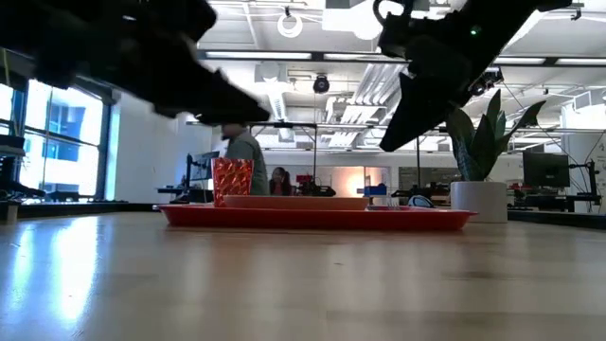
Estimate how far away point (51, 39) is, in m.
0.268
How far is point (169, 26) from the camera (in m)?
0.264
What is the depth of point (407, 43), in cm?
25.2
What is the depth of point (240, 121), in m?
0.298
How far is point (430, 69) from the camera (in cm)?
24.4
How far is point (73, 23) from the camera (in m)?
0.268
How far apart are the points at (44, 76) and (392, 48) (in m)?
0.344
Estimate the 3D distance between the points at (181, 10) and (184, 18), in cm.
0.9
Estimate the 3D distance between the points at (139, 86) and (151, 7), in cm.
6.7
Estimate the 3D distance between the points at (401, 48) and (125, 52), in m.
0.205
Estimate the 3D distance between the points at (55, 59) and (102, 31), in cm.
13.4
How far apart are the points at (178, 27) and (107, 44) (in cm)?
9.7
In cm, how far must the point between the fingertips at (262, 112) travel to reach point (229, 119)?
4.5
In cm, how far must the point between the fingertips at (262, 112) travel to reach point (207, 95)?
5.0
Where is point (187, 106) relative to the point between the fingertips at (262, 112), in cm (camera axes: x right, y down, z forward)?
-5.6, 0.1, -3.1
